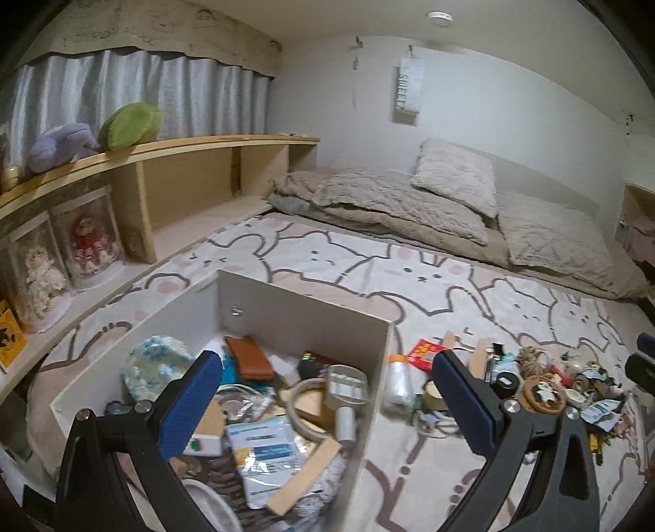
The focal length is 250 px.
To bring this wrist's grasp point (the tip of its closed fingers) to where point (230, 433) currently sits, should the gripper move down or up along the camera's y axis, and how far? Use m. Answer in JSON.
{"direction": "down", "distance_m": 0.116}

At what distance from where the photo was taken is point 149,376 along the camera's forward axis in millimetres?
213

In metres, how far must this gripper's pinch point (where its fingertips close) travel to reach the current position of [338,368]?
0.190

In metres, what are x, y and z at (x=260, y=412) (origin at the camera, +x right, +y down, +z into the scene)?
(-0.073, 0.150, 0.251)

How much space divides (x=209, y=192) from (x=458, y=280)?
3.228 feet

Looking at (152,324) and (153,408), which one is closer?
(153,408)

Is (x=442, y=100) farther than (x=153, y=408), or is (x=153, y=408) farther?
(x=442, y=100)

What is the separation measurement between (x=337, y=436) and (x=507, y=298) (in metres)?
0.620

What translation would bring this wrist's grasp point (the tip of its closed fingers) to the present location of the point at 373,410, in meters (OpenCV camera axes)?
(0.042, 0.077, 0.062)

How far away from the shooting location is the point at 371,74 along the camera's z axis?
3.071 ft

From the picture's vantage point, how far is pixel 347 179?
2.926 feet

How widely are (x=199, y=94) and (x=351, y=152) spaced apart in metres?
0.810

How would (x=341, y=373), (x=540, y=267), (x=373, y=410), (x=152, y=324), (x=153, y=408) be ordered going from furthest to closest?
1. (x=540, y=267)
2. (x=341, y=373)
3. (x=152, y=324)
4. (x=373, y=410)
5. (x=153, y=408)

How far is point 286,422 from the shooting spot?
23.3 cm

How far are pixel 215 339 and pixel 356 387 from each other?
24.2 centimetres

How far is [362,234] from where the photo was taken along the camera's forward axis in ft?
2.788

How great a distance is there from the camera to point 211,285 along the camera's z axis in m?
0.343

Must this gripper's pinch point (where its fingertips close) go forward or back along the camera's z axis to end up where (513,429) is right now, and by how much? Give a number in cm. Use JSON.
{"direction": "back", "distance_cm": 8.0}

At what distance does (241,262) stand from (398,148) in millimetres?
981

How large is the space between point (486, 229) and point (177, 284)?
1070 mm

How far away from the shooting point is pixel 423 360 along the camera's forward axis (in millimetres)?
391

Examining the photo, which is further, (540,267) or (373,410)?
(540,267)

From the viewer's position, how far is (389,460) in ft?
0.788

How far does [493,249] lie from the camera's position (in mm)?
767

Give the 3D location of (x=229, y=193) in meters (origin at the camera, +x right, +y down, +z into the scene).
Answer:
(-0.444, -0.405, 1.058)

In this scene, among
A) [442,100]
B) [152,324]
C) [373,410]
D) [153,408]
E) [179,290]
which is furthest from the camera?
[442,100]

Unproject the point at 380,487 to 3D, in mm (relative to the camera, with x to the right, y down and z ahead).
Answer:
(62, 233, 206)
